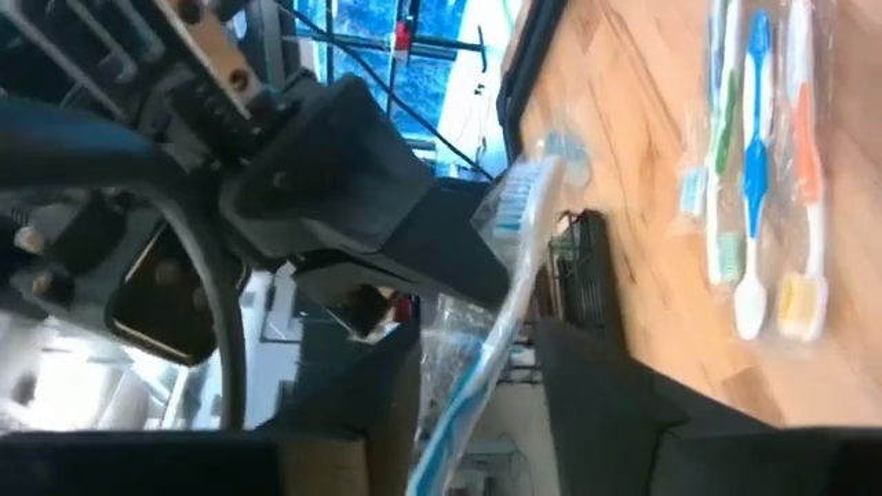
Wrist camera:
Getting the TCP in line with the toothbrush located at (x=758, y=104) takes 16.5 cm right and 4.9 cm up.
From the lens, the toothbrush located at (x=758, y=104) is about 24.7 cm away.
